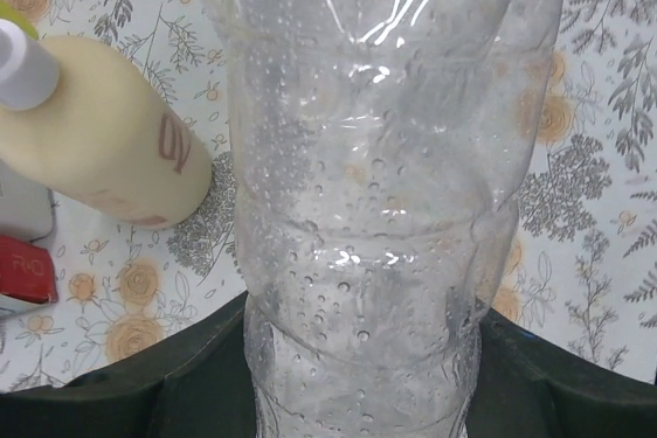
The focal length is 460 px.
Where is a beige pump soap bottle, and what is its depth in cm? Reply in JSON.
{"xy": [87, 129], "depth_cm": 20.6}
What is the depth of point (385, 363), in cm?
8.5
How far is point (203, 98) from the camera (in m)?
0.340
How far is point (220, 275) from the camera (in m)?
0.312
